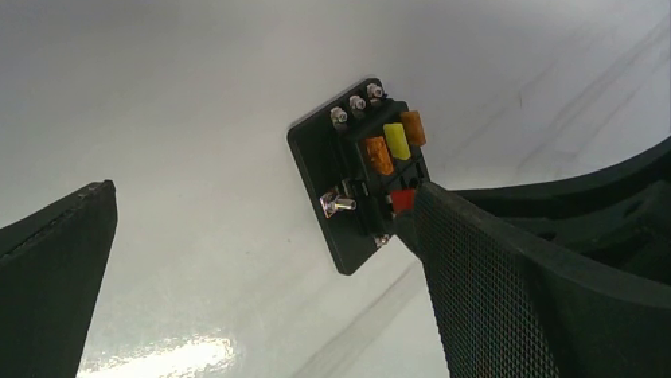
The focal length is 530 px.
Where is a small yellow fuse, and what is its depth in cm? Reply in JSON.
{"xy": [396, 139], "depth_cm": 26.7}
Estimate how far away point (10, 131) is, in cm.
18.1
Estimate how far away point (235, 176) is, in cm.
23.7
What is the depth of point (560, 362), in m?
0.076
